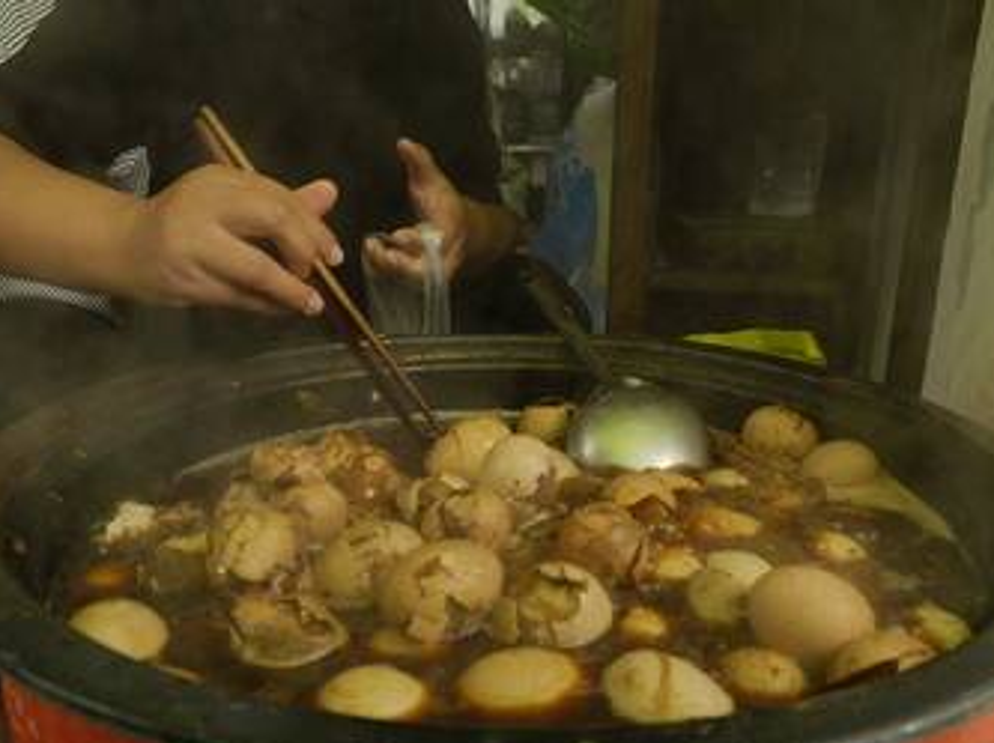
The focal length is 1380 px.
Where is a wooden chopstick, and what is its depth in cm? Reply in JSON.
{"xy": [341, 302], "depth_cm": 72.5}
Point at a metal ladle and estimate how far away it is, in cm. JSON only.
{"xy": [622, 401], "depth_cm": 78.2}
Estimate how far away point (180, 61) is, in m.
0.99
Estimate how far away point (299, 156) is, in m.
1.08
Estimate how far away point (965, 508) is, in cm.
70.6
